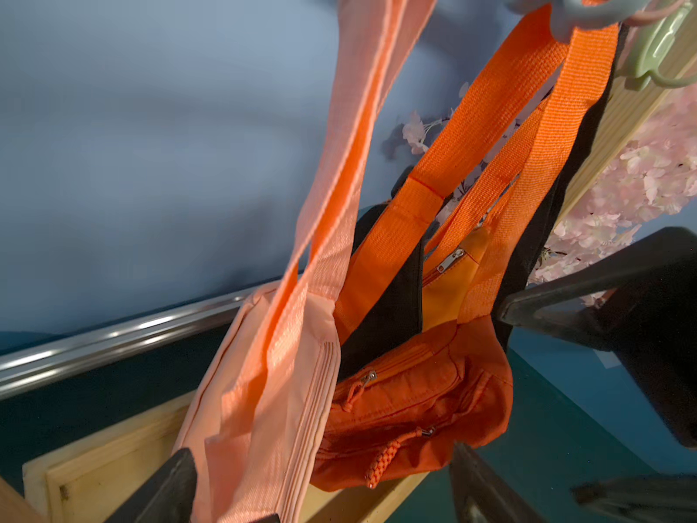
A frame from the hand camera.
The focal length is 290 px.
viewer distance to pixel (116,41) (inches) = 8.7
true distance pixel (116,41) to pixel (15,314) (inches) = 10.9
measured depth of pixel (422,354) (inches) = 11.1
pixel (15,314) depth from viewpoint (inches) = 10.8
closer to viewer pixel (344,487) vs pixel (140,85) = pixel (140,85)
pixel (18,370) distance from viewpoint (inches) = 10.4
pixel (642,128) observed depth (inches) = 13.4
